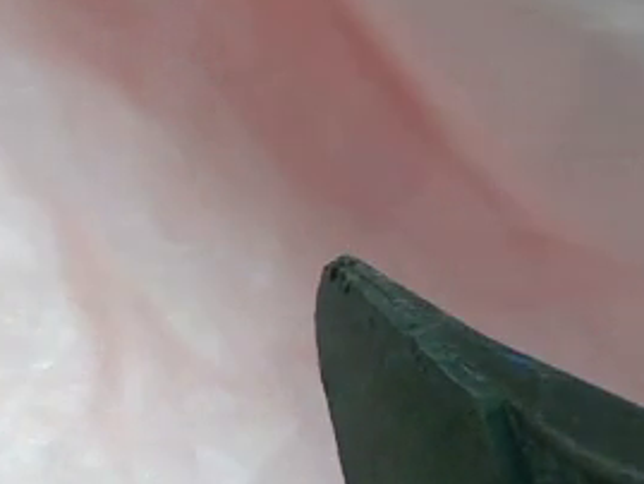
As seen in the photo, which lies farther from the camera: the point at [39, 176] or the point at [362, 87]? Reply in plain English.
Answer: The point at [362, 87], it's more distant.
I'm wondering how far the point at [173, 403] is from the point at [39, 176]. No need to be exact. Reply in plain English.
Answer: Straight line: 3 in.
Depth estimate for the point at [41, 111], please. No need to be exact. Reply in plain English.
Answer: Roughly 12 in.
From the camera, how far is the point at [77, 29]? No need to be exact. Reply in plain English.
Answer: Estimated at 12 in.
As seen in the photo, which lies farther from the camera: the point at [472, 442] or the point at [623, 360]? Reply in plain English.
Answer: I think the point at [623, 360].
